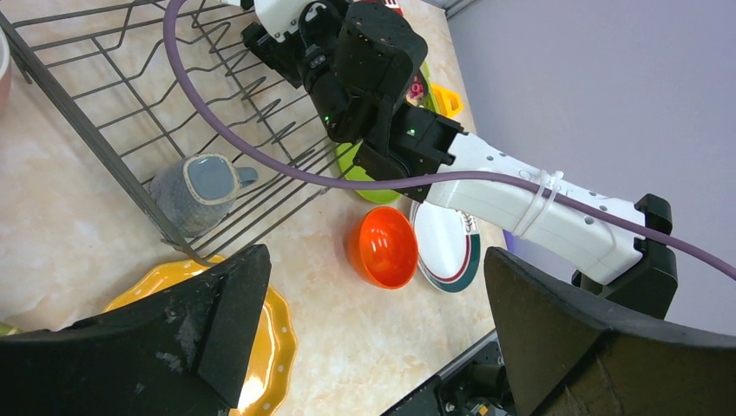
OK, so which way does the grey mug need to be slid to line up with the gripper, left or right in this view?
right
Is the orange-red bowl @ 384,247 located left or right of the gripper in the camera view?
right
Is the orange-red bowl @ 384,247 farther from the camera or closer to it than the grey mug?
farther
